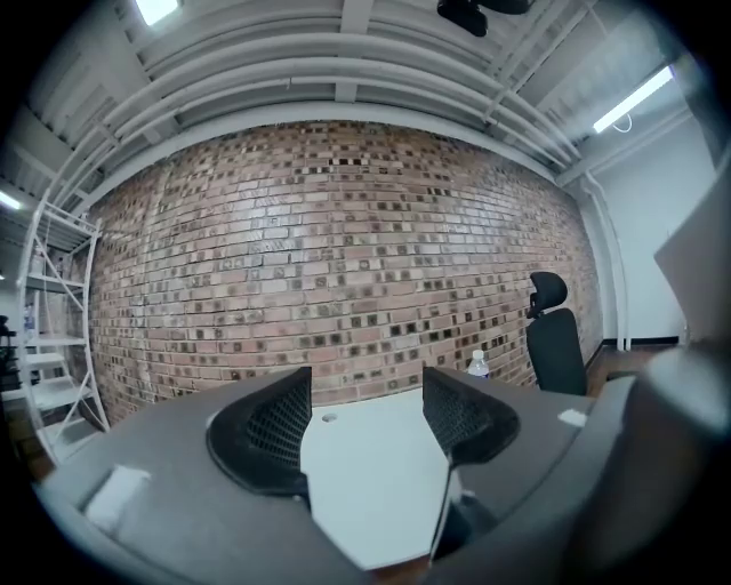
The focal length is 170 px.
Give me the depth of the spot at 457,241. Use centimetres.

84.1 centimetres.

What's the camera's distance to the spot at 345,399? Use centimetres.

64.3 centimetres.

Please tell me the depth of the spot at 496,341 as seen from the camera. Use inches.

31.8 inches.

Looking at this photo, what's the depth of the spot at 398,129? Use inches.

35.5 inches.

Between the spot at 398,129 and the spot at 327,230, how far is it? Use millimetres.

913 millimetres.

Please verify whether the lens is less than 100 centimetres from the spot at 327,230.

Yes.

